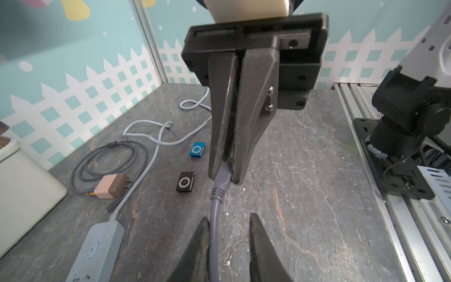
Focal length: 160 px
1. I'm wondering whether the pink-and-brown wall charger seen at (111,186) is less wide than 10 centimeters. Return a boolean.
true
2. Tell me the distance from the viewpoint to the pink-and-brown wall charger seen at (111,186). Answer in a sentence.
Relative to the camera, the pink-and-brown wall charger seen at (111,186) sits at a depth of 306 millimeters.
